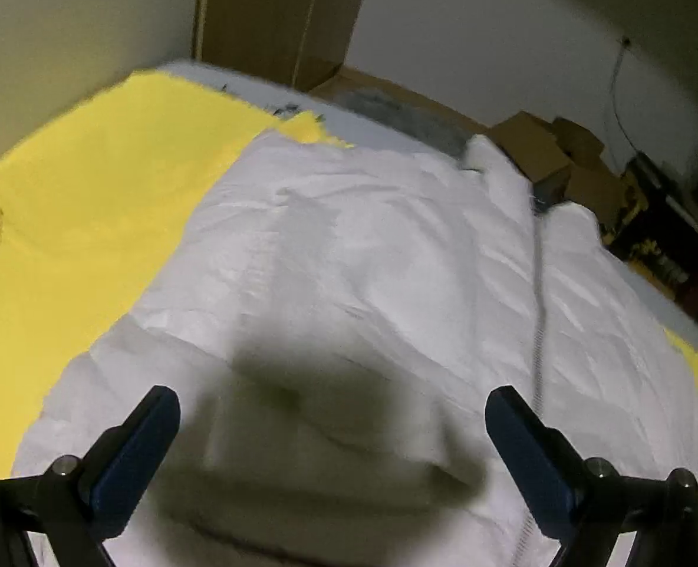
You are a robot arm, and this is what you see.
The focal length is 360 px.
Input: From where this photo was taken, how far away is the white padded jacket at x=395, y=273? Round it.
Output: It's 10in away.
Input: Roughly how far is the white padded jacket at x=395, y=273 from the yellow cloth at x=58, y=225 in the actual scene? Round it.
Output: It comes to 11in.
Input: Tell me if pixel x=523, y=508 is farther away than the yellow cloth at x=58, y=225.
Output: Nope.
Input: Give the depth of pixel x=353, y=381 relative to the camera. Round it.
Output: Somewhere near 8in.
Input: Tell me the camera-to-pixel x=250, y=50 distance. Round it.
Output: 30in, roughly.
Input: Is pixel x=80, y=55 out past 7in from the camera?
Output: Yep.
